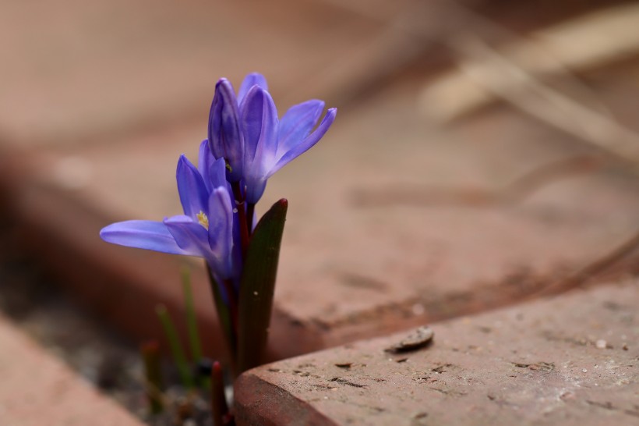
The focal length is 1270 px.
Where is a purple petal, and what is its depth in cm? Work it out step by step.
Pixel: (226, 129)
Edges: (220, 79), (233, 181)
Span in pixels = sqrt((233 - 220)**2 + (181 - 79)**2) = 103 px
Actual span ~ 1.5 cm
Depth = focal length * actual span / span in pixels = 1270 * 1.5 / 103 = 18.5 cm
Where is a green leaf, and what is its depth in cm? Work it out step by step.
Pixel: (259, 285)
Edges: (245, 370), (277, 201)
Span in pixels = sqrt((277 - 245)**2 + (370 - 201)**2) = 172 px
Actual span ~ 2.7 cm
Depth = focal length * actual span / span in pixels = 1270 * 2.7 / 172 = 19.9 cm
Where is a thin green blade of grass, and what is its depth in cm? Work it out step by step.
Pixel: (191, 315)
Edges: (184, 266), (197, 362)
Span in pixels = sqrt((197 - 184)**2 + (362 - 266)**2) = 97 px
Actual span ~ 1.8 cm
Depth = focal length * actual span / span in pixels = 1270 * 1.8 / 97 = 23.6 cm
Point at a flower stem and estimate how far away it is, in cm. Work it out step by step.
Pixel: (241, 217)
Edges: (237, 182), (245, 257)
Span in pixels = sqrt((245 - 237)**2 + (257 - 182)**2) = 75 px
Actual span ~ 1.2 cm
Depth = focal length * actual span / span in pixels = 1270 * 1.2 / 75 = 20.3 cm
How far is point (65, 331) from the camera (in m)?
0.288
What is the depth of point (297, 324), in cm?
23.7
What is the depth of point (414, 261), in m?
0.275
